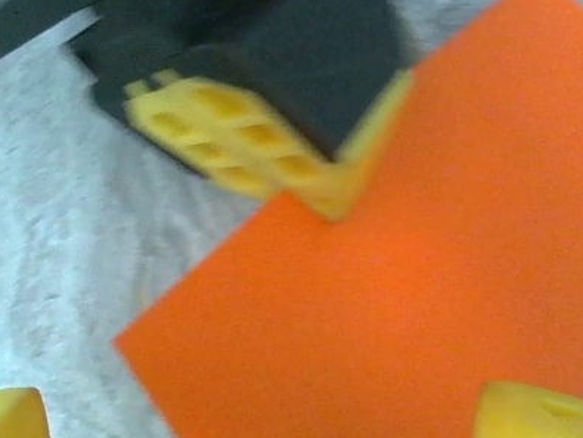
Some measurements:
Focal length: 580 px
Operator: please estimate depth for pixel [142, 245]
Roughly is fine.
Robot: Pixel [142, 245] sits about 17cm away.
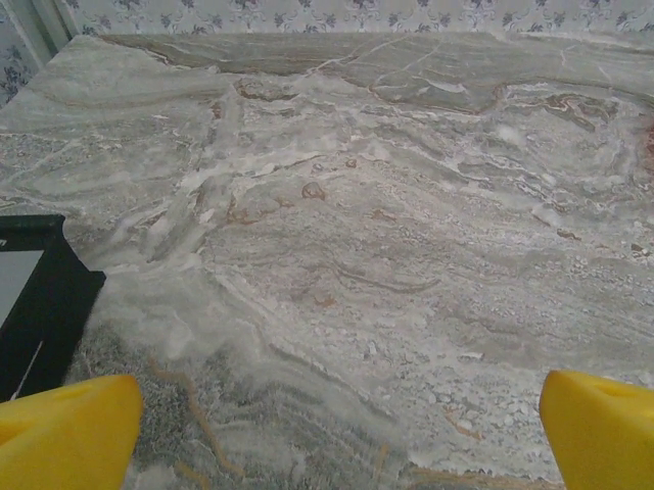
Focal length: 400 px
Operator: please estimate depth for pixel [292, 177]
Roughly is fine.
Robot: Pixel [292, 177] sits about 24cm away.
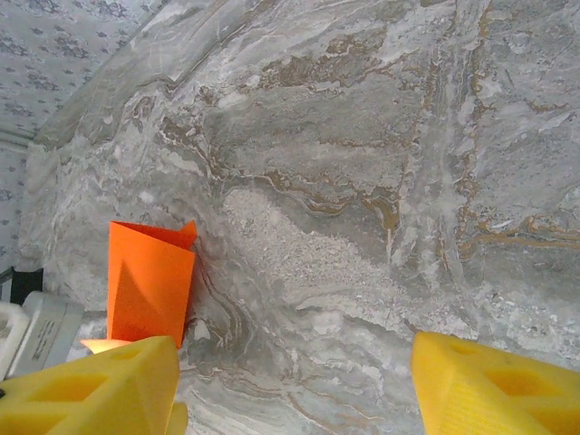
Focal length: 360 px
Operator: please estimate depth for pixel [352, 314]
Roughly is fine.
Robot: Pixel [352, 314] sits about 23cm away.
